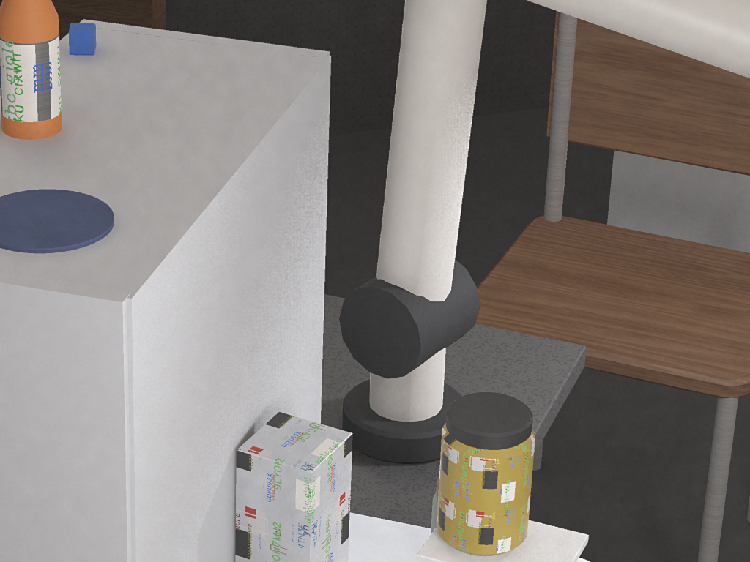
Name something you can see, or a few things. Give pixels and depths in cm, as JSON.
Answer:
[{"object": "coaster", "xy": [52, 221], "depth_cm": 157.0}]

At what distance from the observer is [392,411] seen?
2.15 metres

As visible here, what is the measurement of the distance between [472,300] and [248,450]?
433mm

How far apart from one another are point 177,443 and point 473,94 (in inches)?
21.33

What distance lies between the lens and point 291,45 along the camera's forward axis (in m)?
4.72

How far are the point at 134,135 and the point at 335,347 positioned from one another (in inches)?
26.72

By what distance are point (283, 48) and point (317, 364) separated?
303mm

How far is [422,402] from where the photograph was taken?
7.056 feet

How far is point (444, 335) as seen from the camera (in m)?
2.11

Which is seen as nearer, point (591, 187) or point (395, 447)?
point (395, 447)

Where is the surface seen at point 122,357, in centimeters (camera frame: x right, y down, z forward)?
(-17.3, 5.2, 149.0)

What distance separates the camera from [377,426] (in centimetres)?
214.7

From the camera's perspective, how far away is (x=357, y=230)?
14.548 ft

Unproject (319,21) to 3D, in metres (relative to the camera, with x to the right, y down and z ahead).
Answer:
(-0.120, -0.564, 4.727)

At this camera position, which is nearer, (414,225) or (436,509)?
(436,509)

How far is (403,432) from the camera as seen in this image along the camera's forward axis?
2.14m

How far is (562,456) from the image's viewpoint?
12.057 feet

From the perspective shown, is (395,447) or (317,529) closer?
(317,529)
